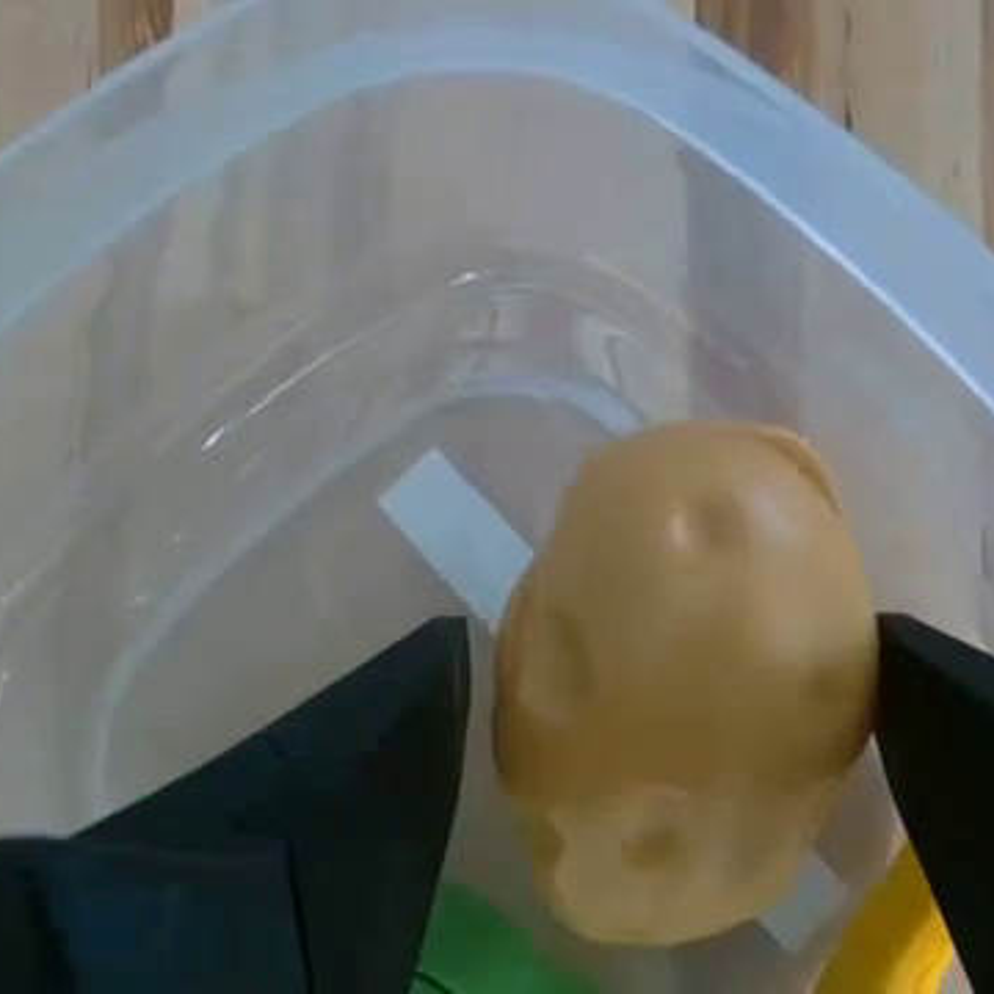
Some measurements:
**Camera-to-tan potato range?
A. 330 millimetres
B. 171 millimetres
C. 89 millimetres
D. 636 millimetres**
C. 89 millimetres

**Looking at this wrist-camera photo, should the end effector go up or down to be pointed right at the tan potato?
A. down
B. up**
B. up

